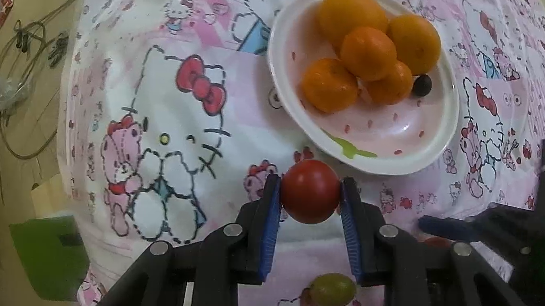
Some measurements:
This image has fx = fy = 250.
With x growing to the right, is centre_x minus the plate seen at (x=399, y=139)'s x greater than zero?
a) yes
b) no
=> b)
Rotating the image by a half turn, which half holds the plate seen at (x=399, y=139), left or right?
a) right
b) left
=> b)
